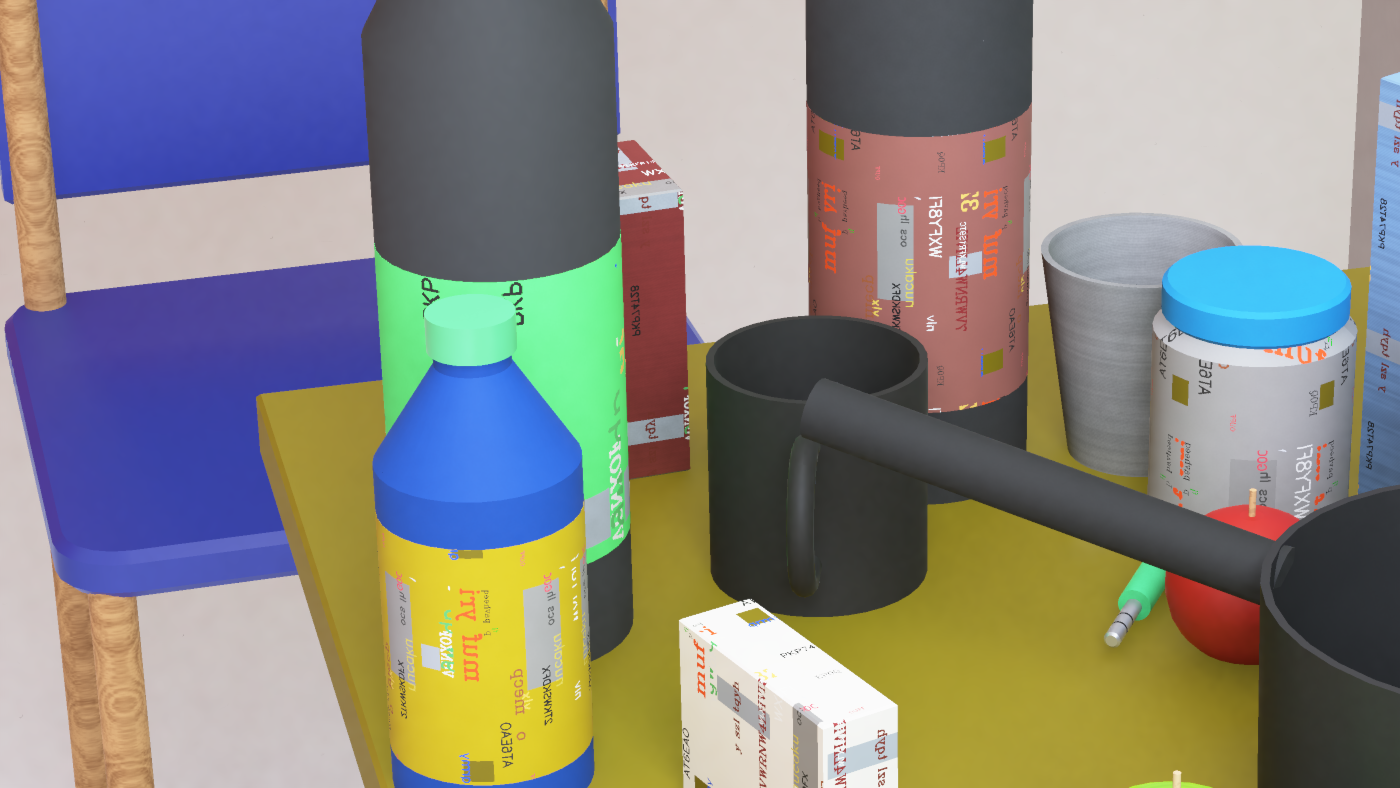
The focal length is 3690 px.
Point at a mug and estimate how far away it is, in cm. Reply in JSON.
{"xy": [802, 492], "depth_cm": 132.2}
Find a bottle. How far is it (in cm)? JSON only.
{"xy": [483, 569], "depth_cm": 120.6}
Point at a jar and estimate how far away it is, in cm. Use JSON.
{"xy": [1252, 381], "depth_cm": 137.6}
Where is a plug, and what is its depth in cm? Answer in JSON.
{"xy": [1136, 601], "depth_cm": 136.4}
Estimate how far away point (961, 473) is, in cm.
124.3
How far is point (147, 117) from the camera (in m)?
2.45
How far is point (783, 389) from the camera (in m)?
1.43
